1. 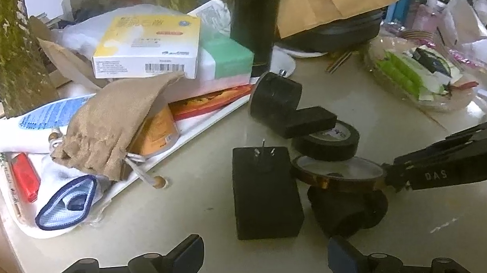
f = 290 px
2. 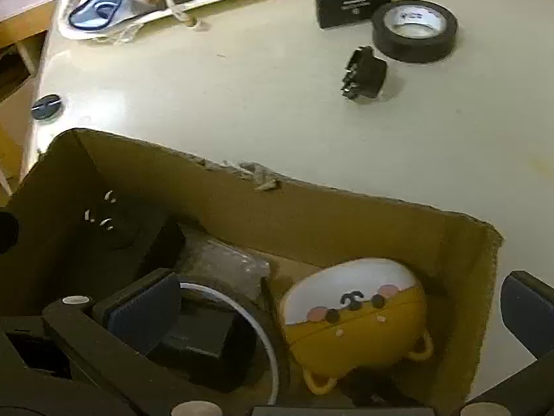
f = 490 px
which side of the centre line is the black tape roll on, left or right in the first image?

right

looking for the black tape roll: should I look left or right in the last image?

right

